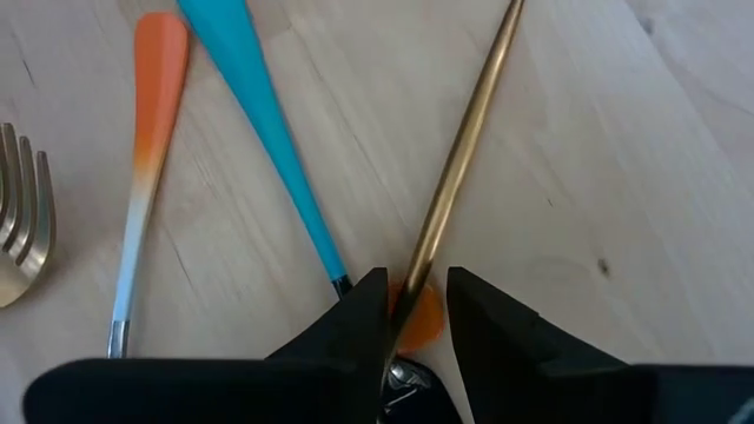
- If the hand keeps moving straight where it points, how far until the fingertips are level with the slim shaft?
- Approx. 0.02 meters.
- how much do we shift the wrist sideways to center the fingers on the gold fork
- Approximately 0.12 meters left.
- My hand camera: how far up or down to the gold fork from my aim?
- Looks like 0.02 meters up.
- Is the slim shaft found on the right side of the jaws from the camera's view? True or false?
- True
- In the end effector frame, what up/down move lines me up with the slim shaft?
- A correction of 0.04 meters up.
